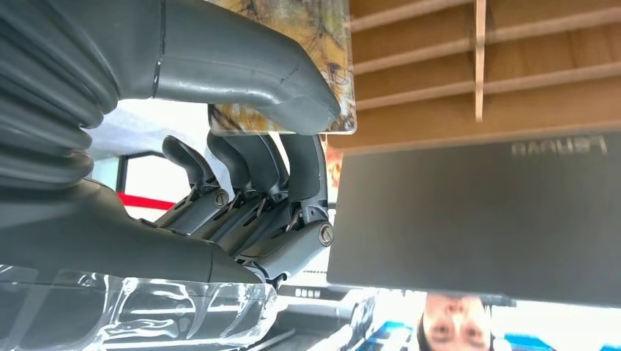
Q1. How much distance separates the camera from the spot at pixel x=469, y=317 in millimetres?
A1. 673 mm

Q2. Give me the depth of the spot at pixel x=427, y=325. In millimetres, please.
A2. 714 mm

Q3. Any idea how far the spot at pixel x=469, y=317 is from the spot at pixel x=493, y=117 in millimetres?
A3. 643 mm

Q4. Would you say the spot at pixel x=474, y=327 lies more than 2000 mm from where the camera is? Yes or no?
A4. no

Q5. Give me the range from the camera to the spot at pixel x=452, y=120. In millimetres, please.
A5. 186 mm

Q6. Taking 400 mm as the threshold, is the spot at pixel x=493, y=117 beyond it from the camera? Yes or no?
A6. no

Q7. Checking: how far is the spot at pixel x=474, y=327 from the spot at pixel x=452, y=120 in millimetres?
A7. 649 mm

